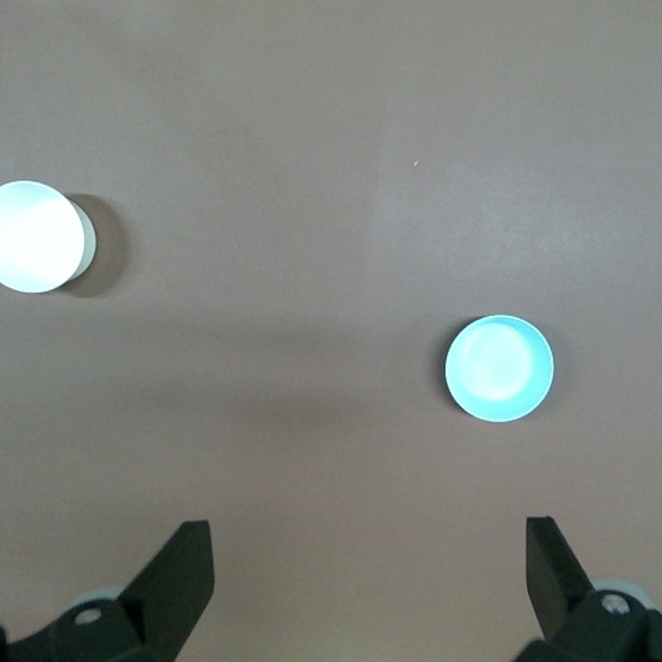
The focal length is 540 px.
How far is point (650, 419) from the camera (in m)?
0.64
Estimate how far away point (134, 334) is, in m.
0.63
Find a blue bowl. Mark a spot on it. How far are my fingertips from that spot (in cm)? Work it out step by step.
Where the fingertips would meet: pixel (369, 527), depth ≈ 16.4 cm
Blue bowl: pixel (501, 362), depth ≈ 62.5 cm
Ahead = object depth − fingertip depth = 62.5 − 16.4 = 46.1 cm
Right of the fingertips ≈ 12.3 cm
Down from the fingertips ≈ -2.6 cm
Straight-line distance = √(ahead² + right² + down²) = √(46.1² + 12.3² + (-2.6)²) = 47.8 cm
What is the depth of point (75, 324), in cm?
63.3
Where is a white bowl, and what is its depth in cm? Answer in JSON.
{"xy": [35, 235], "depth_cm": 59.7}
